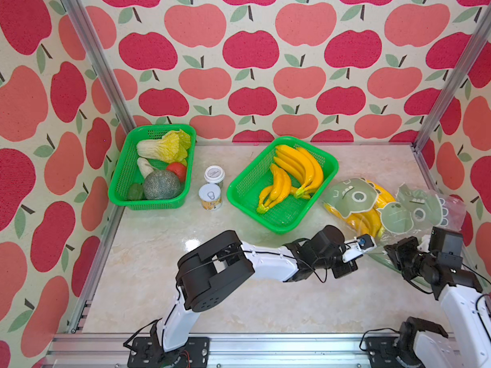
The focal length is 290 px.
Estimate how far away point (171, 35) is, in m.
0.931
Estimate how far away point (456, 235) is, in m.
0.641
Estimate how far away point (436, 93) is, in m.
1.089
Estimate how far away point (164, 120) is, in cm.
119.0
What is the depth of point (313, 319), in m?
0.811
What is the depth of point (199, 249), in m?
0.537
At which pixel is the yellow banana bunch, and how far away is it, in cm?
(302, 165), 104.3 cm
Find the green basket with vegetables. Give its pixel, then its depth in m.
(153, 167), 1.115 m
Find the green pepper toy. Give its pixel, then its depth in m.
(136, 190), 1.015 m
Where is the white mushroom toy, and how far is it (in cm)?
(145, 168), 110.1 cm
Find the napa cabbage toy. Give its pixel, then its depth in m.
(172, 146), 1.086 m
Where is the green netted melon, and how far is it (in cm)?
(158, 184), 96.1 cm
